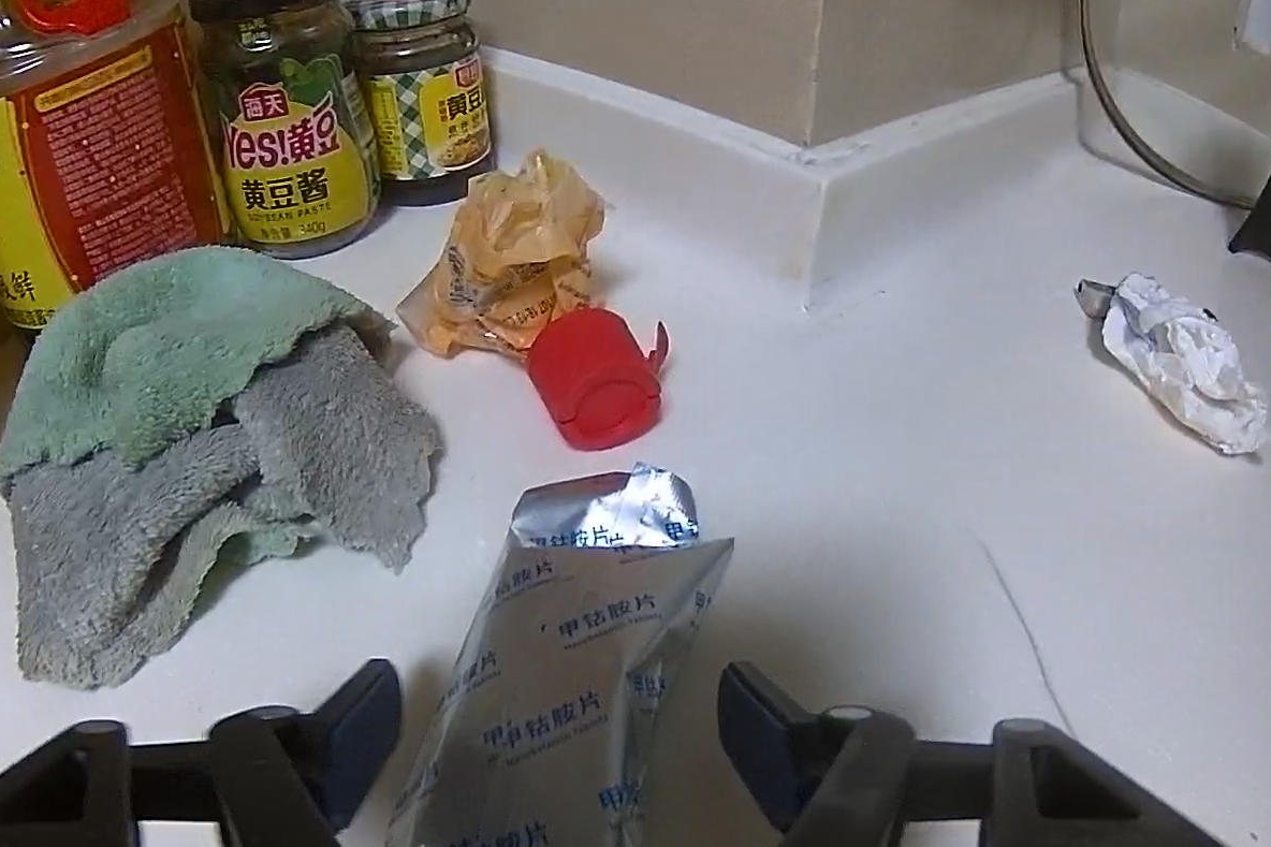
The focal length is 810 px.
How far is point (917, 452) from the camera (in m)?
0.235
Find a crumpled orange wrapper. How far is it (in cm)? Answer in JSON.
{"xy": [517, 264], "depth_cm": 22.2}
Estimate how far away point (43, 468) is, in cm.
20.9
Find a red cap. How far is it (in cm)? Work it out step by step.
Position in the image: (598, 382)
Edge pixels: (585, 451), (601, 308)
Apparent size = √((601 − 585)² + (451 − 308)²) = 144 px
Real size ≈ 4.3 cm
Distance = focal length × real size ÷ apparent size = 810 × 4.3 ÷ 144 = 24.2 cm
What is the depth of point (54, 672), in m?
0.180
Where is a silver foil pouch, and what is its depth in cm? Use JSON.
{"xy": [550, 618], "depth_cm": 17.5}
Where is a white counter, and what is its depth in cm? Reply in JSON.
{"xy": [958, 661], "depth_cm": 18.2}
